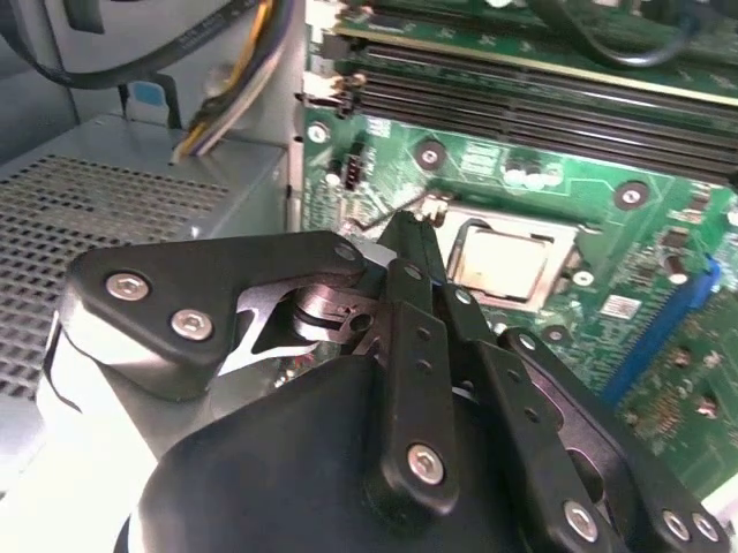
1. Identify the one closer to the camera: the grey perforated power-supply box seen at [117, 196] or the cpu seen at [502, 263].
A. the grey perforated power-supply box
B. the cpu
A
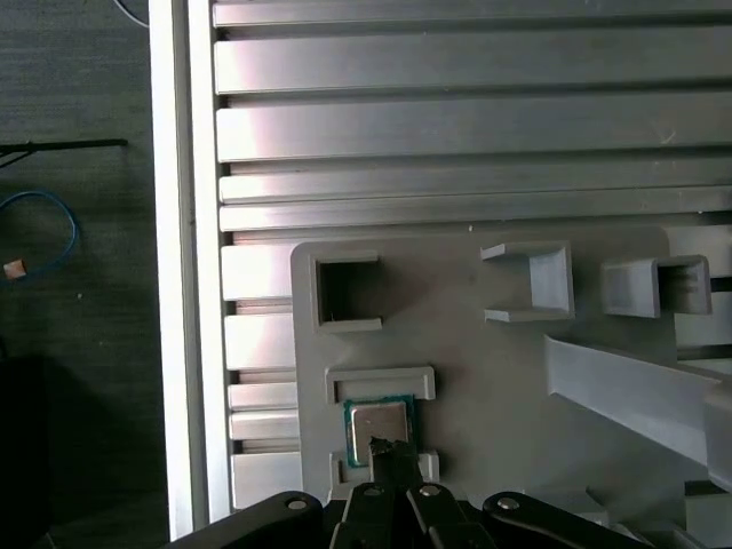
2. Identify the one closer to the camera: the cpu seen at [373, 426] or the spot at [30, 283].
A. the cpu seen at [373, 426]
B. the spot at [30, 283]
A
